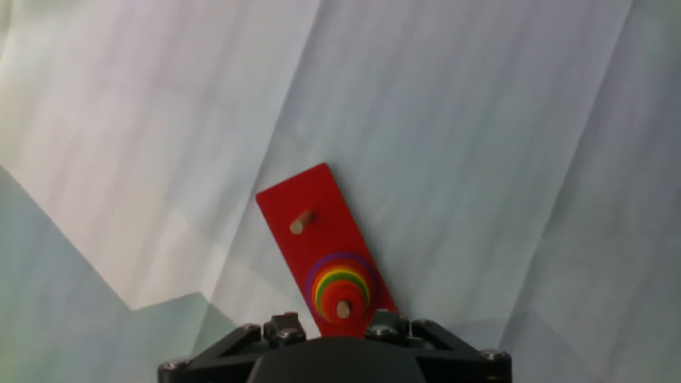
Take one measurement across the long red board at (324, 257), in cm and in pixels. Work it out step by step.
Physical size ≈ 5.7 cm
Edges: (292, 273), (362, 239)
Size in pixels = sqrt((362 - 292)^2 + (273 - 239)^2) = 78 px
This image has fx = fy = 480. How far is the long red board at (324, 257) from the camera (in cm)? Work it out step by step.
Depth = focal length * physical size / size in pixels = 480 * 5.7 / 78 = 35.1 cm
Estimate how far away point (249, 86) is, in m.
0.359
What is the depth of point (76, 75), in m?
0.358
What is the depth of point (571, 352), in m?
0.369
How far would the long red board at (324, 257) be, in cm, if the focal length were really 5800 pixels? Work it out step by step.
Depth = focal length * physical size / size in pixels = 5800 * 5.7 / 78 = 423.8 cm
